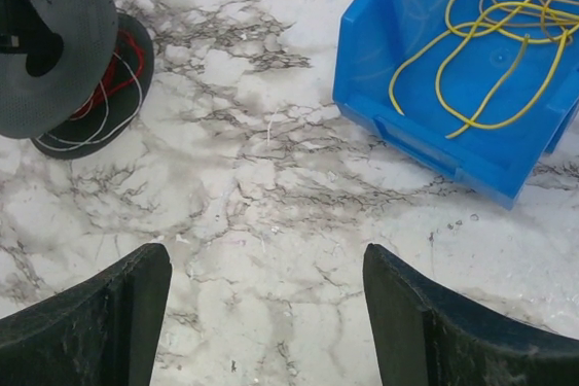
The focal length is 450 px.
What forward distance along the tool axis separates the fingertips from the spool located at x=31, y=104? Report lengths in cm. 29.7 centimetres
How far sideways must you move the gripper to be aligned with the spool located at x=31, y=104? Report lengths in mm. left: 258 millimetres
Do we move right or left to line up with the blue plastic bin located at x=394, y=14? right
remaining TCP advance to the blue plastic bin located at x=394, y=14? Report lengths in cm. 23.4 centimetres
